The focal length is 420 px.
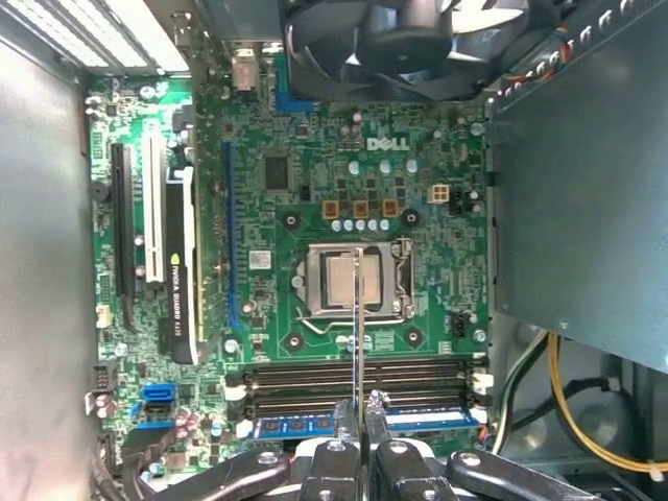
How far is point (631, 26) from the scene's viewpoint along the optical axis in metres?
0.154

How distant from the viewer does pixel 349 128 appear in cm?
25.2

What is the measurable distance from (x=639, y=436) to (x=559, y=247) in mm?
176

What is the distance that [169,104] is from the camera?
24.9 cm

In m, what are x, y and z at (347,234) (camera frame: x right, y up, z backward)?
(0.009, 0.014, -0.257)

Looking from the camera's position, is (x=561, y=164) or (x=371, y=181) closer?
(x=561, y=164)

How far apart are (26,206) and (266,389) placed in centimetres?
16.0

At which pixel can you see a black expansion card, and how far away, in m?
(180, 262), 0.183 m

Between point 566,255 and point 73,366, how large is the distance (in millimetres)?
267

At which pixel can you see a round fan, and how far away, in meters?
[407, 43], 0.150 meters

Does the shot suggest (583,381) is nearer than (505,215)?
No

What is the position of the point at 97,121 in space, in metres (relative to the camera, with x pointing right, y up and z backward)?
(-0.141, 0.081, -0.246)

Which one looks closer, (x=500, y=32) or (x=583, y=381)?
(x=500, y=32)

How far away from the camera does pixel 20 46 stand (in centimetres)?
19.4

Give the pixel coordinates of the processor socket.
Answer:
[350,280]

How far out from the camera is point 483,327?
267mm

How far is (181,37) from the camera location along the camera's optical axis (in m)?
0.183

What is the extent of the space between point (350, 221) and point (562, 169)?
115 mm

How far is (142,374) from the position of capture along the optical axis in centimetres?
25.0

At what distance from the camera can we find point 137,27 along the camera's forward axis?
0.637 feet
